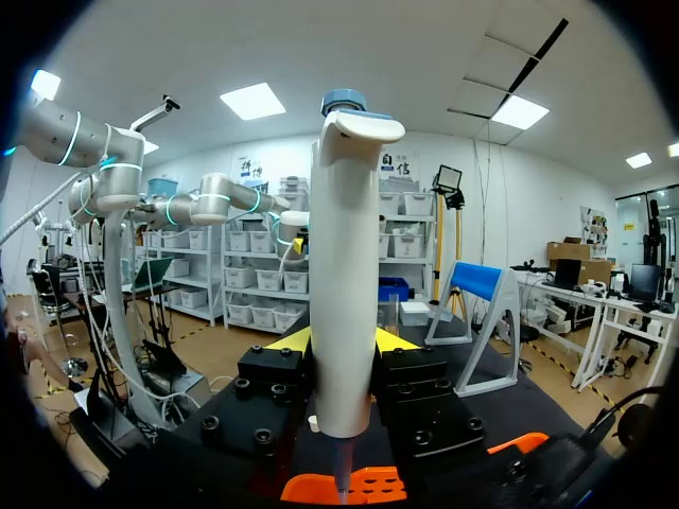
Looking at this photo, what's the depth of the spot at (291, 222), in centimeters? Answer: 69.4 centimeters.
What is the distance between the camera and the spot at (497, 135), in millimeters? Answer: 2257 millimeters.
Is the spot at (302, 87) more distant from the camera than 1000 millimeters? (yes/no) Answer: Yes.
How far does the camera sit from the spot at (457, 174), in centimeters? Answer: 187.6 centimeters.
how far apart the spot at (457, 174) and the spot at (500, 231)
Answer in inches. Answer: 50.8 inches.
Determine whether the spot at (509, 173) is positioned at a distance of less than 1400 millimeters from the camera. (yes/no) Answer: No.
